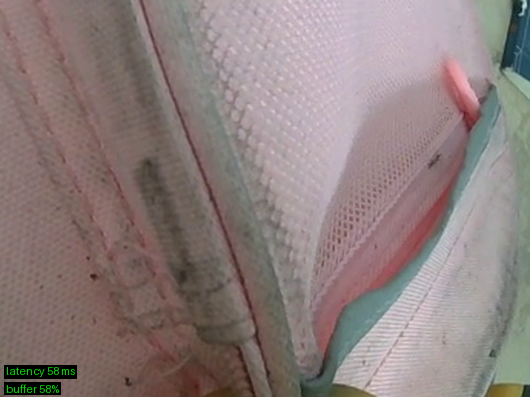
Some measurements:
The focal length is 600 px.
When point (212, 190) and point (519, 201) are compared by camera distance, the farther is point (519, 201).
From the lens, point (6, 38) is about 9.4 cm away.
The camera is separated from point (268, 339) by 8.4 cm.
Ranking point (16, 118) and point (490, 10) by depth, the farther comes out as point (490, 10).
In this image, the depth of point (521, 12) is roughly 44.2 cm.
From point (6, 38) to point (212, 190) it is 4.2 cm.
